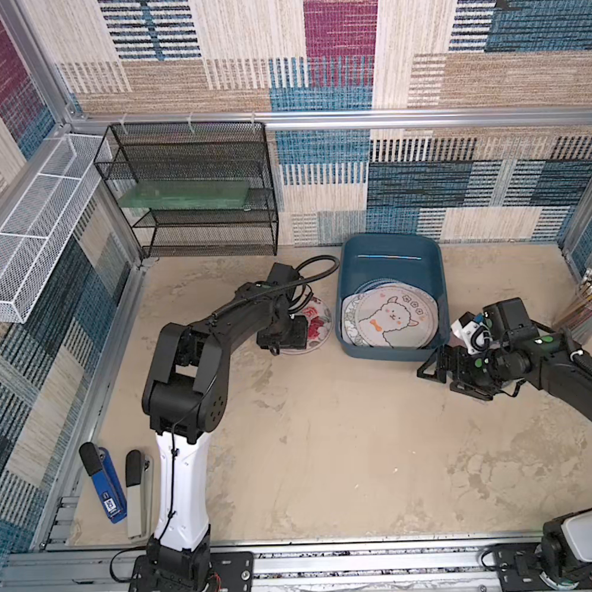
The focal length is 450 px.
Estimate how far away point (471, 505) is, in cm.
82.3
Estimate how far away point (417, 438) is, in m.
0.903
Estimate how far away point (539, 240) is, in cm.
126.9
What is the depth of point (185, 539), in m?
0.631
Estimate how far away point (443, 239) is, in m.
1.267
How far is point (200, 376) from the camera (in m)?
0.567
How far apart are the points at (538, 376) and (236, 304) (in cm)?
44.7
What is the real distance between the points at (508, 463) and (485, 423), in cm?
8.6
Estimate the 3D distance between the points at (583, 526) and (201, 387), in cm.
57.4
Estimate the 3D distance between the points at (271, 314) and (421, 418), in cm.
39.1
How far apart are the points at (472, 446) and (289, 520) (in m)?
0.378
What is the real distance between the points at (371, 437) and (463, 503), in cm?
20.4
